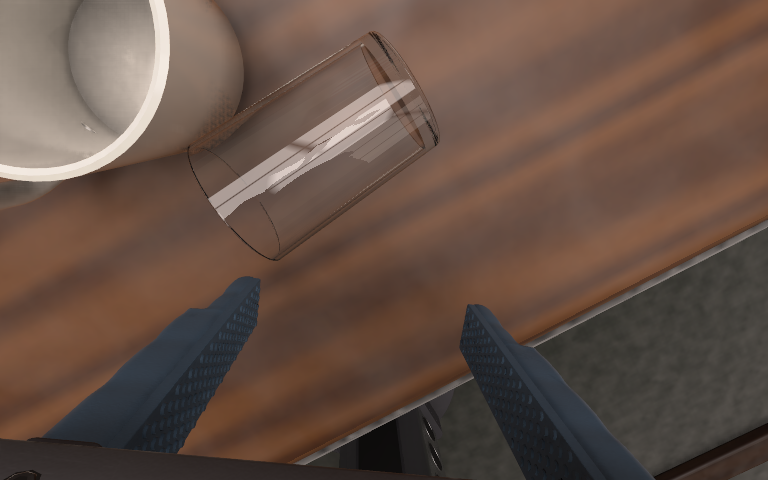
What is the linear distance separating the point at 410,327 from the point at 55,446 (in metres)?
0.203

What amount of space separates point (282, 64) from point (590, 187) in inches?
7.19

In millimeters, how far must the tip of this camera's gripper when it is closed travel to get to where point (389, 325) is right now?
55

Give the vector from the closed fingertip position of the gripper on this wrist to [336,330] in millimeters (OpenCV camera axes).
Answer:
(-19, 19, 50)

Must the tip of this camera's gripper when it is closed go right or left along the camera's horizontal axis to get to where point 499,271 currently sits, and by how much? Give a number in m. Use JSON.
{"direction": "right", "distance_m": 0.080}

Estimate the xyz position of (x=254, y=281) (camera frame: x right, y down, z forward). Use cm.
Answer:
(-6.0, 1.9, 19.2)

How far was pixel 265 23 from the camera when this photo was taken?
0.207 metres

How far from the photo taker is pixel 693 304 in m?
1.157

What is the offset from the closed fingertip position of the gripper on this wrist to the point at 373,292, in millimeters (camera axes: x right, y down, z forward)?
(4, -5, 45)

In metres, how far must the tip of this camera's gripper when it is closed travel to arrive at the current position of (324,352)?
0.068

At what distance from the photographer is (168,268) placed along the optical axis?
0.238 m

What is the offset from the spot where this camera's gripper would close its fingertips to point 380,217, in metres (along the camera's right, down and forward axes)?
(0.008, -0.049, 0.032)

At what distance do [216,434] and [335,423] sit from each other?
0.077 m

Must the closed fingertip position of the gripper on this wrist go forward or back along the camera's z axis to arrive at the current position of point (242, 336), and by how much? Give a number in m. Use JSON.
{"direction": "back", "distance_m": 0.032}

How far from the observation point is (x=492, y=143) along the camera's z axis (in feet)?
0.754

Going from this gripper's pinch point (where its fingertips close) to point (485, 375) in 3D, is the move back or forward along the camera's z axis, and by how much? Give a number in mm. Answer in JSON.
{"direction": "back", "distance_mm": 36}

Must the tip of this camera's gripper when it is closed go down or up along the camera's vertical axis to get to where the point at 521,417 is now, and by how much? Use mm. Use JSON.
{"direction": "down", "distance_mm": 20}

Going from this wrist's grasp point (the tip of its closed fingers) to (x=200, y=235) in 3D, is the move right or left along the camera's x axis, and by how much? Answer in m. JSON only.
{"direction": "left", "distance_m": 0.092}

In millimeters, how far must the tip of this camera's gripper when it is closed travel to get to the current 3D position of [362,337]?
57

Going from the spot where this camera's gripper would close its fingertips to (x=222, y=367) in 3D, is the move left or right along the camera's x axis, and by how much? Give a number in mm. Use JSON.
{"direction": "left", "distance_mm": 47}
